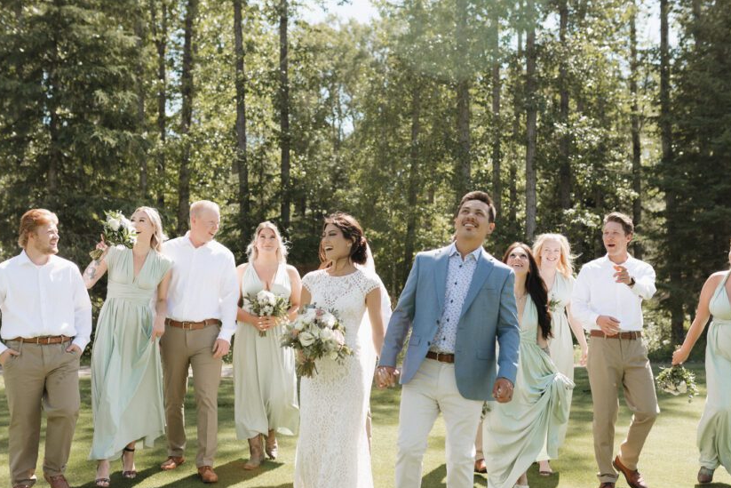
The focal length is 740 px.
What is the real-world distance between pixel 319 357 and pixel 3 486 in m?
3.20

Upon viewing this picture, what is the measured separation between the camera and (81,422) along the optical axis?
356 inches

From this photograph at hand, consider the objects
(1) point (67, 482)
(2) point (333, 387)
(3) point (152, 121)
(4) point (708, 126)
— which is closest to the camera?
(2) point (333, 387)

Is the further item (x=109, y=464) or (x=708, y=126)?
(x=708, y=126)

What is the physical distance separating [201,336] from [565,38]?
19.3m

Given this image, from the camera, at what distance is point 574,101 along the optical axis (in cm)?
2944

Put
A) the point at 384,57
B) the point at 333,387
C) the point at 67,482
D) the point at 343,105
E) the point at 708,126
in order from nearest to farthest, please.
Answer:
the point at 333,387 < the point at 67,482 < the point at 708,126 < the point at 384,57 < the point at 343,105

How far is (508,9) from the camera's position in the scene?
22.5 metres

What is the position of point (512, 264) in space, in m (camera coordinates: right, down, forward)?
(1.20, 0.17, 6.02)

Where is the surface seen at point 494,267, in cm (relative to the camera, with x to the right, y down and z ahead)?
(80, 14, 464)

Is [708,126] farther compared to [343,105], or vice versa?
[343,105]

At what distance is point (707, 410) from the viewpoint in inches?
264

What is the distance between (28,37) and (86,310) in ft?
49.4

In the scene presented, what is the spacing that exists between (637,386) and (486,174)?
58.9ft

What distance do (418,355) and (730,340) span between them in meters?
3.57

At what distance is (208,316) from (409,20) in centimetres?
1973

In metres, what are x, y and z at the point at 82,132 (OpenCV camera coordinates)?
(-7.02, -2.77, 18.37)

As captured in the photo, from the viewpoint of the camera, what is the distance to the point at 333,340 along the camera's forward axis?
4.85m

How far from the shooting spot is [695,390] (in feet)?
22.9

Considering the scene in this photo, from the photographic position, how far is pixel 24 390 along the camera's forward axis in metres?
5.71

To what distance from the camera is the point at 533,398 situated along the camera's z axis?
19.7 ft

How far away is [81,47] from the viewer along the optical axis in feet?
62.1

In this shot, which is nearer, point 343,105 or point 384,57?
point 384,57
